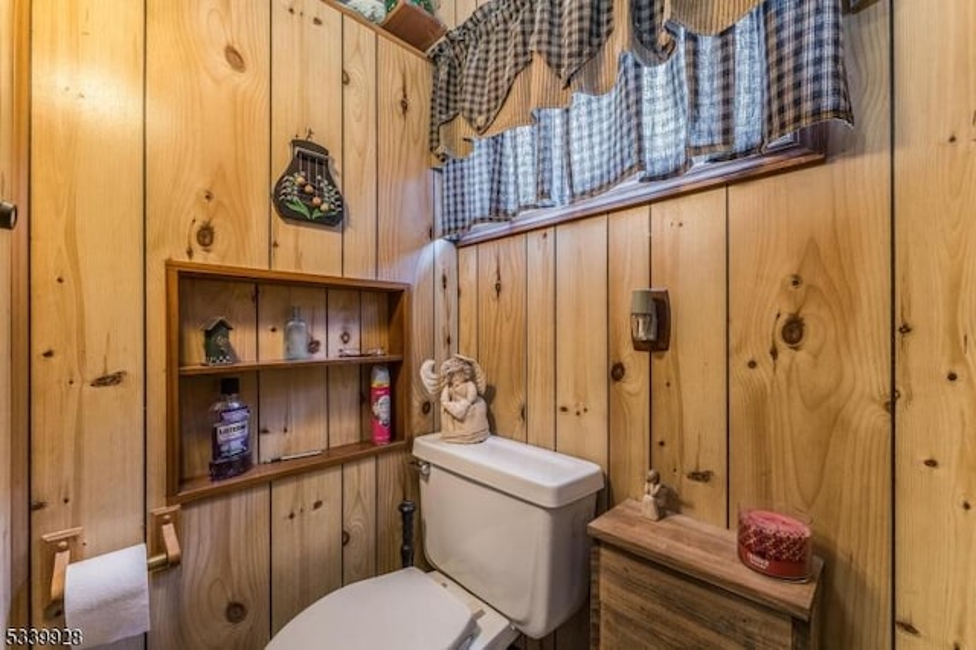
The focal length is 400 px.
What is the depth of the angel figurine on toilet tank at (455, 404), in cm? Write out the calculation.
Edge pixels: (454, 354), (455, 443)
Real size ≈ 26.8 cm
Apparent size = √((455 − 454)² + (443 − 354)²) = 89 px
Depth = focal length × real size / apparent size = 400 × 26.8 / 89 = 120.4 cm
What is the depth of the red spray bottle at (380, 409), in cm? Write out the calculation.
Edge pixels: (380, 365), (381, 444)
Real size ≈ 24.4 cm
Apparent size = √((381 − 380)² + (444 − 365)²) = 79 px
Depth = focal length × real size / apparent size = 400 × 24.4 / 79 = 123.5 cm
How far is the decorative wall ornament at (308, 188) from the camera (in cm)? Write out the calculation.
Edge pixels: (308, 139), (308, 223)
Real size ≈ 22.5 cm
Apparent size = 223 − 139 = 84 px
Depth = focal length × real size / apparent size = 400 × 22.5 / 84 = 107.1 cm
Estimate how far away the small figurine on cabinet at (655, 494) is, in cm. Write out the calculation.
Edge pixels: (653, 469), (653, 520)
Real size ≈ 11.2 cm
Apparent size = 520 − 469 = 51 px
Depth = focal length × real size / apparent size = 400 × 11.2 / 51 = 87.8 cm
